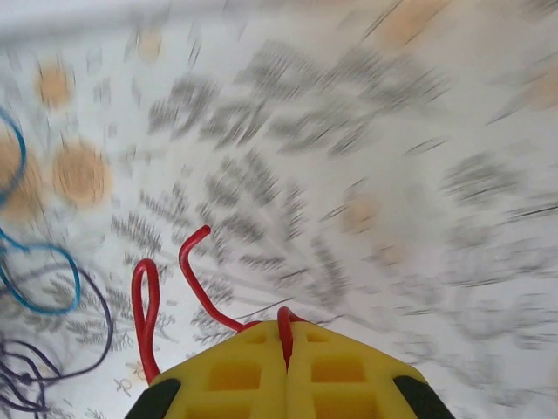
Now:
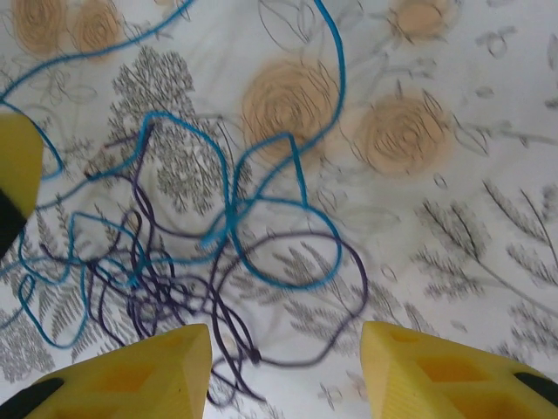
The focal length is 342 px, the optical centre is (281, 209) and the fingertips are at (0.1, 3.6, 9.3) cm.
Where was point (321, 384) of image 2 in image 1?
[114, 379]
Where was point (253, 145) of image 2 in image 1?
out of view
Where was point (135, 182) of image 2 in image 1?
out of view
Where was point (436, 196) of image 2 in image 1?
[118, 213]
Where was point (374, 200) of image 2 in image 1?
[84, 229]
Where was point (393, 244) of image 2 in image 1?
[109, 257]
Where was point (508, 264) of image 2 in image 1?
[176, 248]
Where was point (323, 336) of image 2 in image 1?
[99, 341]
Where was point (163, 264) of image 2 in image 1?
out of view
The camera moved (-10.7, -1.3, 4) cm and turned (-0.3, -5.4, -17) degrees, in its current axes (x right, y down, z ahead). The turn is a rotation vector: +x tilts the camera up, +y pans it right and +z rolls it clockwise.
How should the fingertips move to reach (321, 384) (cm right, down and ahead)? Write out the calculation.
Same point in image 1: (114, 379)
Lens distortion: small
With the camera's turn undone = (114, 379) rotated by (0.3, 5.4, 17) degrees = (113, 320)
Disparity in x = 113 - 321 = -208 px
Pixels from centre = 113 - 281 = -168 px
Depth = (focal length × move right - pixels from centre × move ahead) / disparity = (342 × (-10.7) - (-168) × 4) / (-208) = (-3659.4 - (-672)) / (-208) = -2987.4 / (-208) = 14.4 cm
Right of the camera = (x - centre x) × depth / focal length = (321 - 281) × 14.4 / 342 = 1.7 cm
Down from the camera = (y - centre y) × depth / focal length = (384 - 209) × 14.4 / 342 = 7.4 cm
Offset = (right, down, depth) - fingertips = (1.7, 7.4, 14.4) - (0.1, 3.6, 9.3) = (1.6, 3.8, 5.1) cm
Between the fingers? no
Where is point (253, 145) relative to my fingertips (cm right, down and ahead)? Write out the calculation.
Same point in image 1: out of view, so can't triangulate
Depth by eye ≈ 13.7 cm
Right of the camera = (x - centre x) × depth / focal length = (253 - 281) × 13.7 / 342 = -1.1 cm
Down from the camera = (y - centre y) × depth / focal length = (145 - 209) × 13.7 / 342 = -2.6 cm
Offset = (right, down, depth) - fingertips = (-1.1, -2.6, 13.7) - (0.1, 3.6, 9.3) = (-1.2, -6.2, 4.4) cm
Between the fingers? no
